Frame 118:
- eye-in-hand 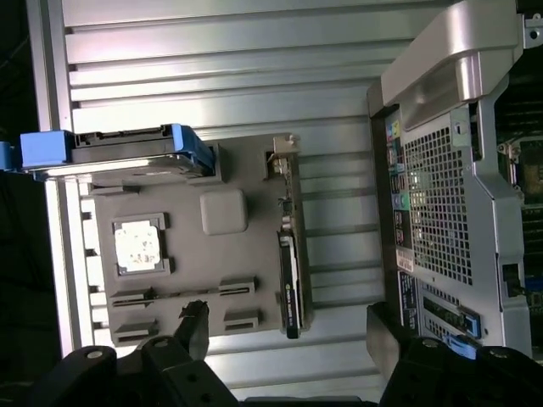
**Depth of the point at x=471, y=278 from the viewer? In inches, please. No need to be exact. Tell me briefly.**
Approximately 9 inches.

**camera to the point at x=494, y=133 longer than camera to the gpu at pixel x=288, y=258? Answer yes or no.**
No

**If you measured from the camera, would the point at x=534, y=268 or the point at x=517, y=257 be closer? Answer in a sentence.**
That's the point at x=517, y=257.

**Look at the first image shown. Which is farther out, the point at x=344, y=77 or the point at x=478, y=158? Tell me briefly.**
The point at x=344, y=77, I'd say.

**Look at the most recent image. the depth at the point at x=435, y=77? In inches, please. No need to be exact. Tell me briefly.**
Approximately 9 inches.

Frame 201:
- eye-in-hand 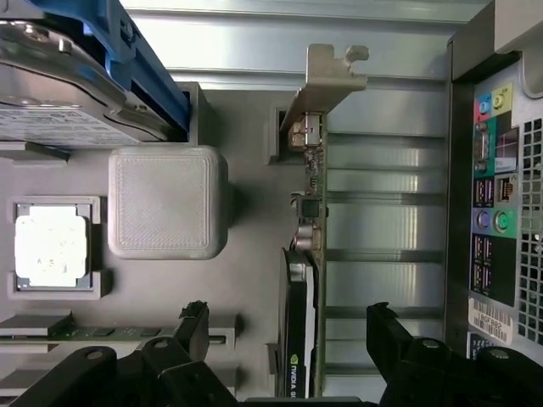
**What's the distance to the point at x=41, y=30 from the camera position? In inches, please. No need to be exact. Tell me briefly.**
3 inches.

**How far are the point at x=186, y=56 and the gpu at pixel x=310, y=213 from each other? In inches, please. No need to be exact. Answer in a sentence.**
I get 6 inches.

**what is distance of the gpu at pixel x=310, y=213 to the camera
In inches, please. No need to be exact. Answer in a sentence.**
Its depth is about 6 inches.

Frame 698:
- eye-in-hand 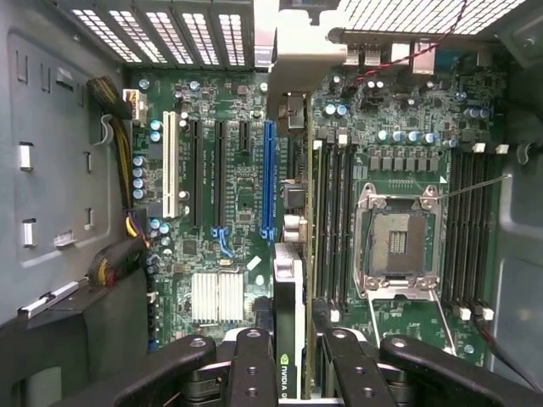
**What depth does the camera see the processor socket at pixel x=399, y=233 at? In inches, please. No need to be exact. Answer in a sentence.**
The camera is 12 inches from the processor socket at pixel x=399, y=233.

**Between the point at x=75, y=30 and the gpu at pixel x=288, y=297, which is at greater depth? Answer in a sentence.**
I'd go with the point at x=75, y=30.

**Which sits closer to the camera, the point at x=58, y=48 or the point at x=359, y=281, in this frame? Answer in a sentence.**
The point at x=58, y=48 is the nearer one.

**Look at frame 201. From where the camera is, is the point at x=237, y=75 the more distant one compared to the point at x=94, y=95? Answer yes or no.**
Yes

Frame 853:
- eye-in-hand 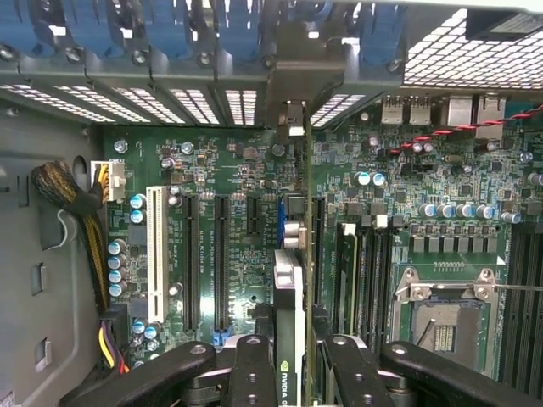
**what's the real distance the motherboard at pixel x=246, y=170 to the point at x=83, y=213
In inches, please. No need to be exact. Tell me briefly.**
Just about 4 inches.

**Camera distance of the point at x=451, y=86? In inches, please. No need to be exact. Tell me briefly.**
Close to 7 inches.

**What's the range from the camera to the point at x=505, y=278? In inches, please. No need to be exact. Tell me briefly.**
Around 9 inches.

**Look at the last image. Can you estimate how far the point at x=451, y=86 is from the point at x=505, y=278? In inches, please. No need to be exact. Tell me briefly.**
Straight line: 6 inches.

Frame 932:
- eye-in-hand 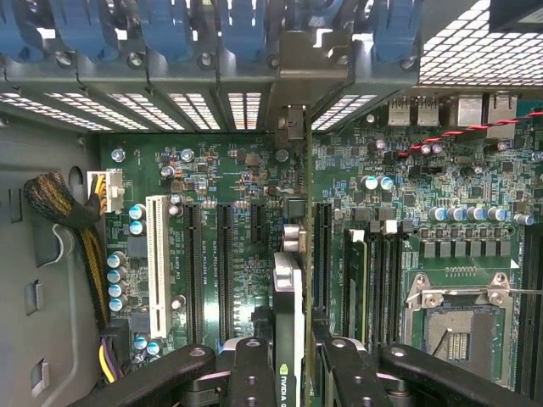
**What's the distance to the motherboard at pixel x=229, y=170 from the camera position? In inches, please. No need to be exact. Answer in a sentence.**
I'd say 8 inches.

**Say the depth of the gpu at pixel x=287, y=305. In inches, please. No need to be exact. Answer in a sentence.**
I'd say 5 inches.

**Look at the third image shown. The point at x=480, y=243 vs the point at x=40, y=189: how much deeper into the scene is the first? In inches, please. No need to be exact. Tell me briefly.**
5 inches farther.

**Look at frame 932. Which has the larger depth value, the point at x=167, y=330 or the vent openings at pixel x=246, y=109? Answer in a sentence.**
The point at x=167, y=330 lies farther out.

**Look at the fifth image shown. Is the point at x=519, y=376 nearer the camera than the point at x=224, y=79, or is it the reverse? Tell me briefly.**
The point at x=224, y=79, by the look of it.

